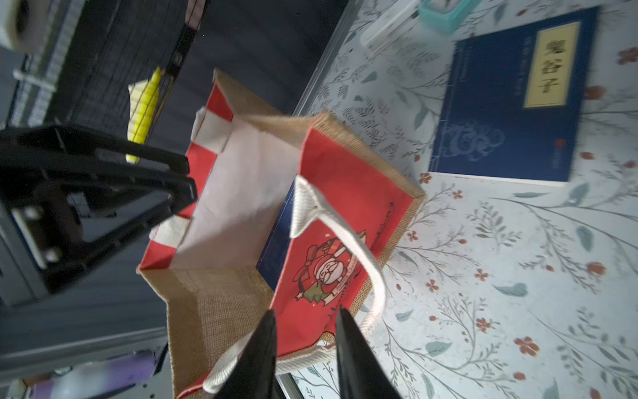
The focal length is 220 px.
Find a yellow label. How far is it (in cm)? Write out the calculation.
Position in the image: (550, 72)
Edges: (544, 106), (559, 26)
Apparent span = sqrt((559 - 544)^2 + (106 - 26)^2) = 81 px
Real span ≈ 9.3 cm
Depth = focal length * real span / apparent span = 220 * 9.3 / 81 = 25.3 cm
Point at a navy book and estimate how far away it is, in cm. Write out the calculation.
Position in the image: (508, 123)
Edges: (498, 178), (525, 25)
Apparent span = sqrt((525 - 498)^2 + (178 - 25)^2) = 155 px
Real span ≈ 18.7 cm
Depth = focal length * real span / apparent span = 220 * 18.7 / 155 = 26.5 cm
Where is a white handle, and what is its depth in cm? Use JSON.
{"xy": [311, 206], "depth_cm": 13.9}
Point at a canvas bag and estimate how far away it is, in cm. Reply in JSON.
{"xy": [260, 146], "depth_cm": 28.3}
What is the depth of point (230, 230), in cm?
30.9
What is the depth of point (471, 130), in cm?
29.1
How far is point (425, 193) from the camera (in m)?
0.316
